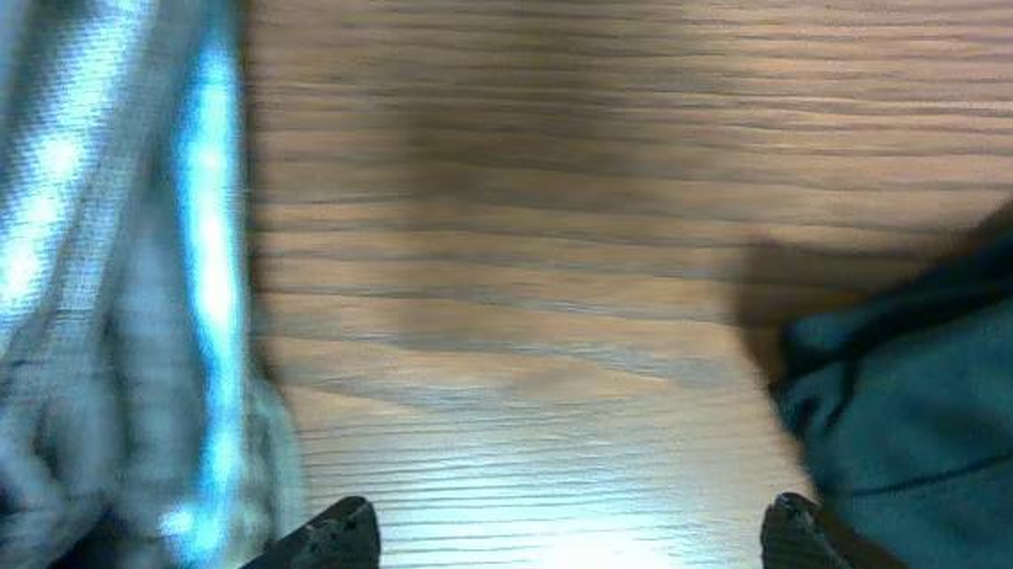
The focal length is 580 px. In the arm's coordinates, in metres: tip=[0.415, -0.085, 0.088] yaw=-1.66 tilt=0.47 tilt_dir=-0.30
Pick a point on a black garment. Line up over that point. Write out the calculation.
Black garment: at (957, 390)
Going straight down, the gripper lands at: (540, 421)
Offset right in the image ~ 0.144 m
Offset up in the image ~ 0.011 m
Image right, in the arm's axes = (cos(yaw), sin(yaw)) = (cos(-1.66), sin(-1.66)) = (-0.089, -0.996)
Image up, in the arm's axes = (-sin(yaw), cos(yaw)) = (0.996, -0.089)
Move = offset right * image right + offset up * image up = 0.144 * (-0.089, -0.996) + 0.011 * (0.996, -0.089) = (-0.002, -0.144) m
Target = tip + move = (0.415, -0.085) + (-0.002, -0.144) = (0.413, -0.229) m
Length of the move = sqrt((-0.002)**2 + (-0.144)**2) = 0.144 m
Lined up already (within 0.02 m)? 0.144 >= 0.02, so no
